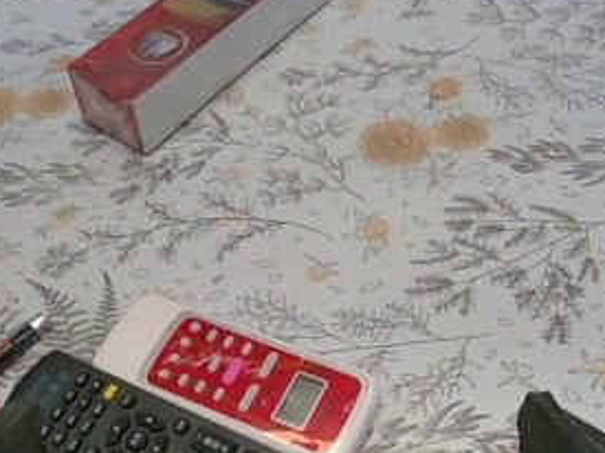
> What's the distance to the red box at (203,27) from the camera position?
The depth is 53.2 cm.
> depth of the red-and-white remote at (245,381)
Close to 39.1 cm.
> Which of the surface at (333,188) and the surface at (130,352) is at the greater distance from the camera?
I'd go with the surface at (333,188).
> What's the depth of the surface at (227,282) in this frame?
Depth: 45.0 cm.
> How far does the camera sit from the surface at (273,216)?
47.8 cm, roughly.
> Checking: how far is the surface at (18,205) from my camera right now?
Around 50.0 cm.
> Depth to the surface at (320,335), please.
That's 42.5 cm.
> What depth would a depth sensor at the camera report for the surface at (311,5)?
Close to 58.6 cm.
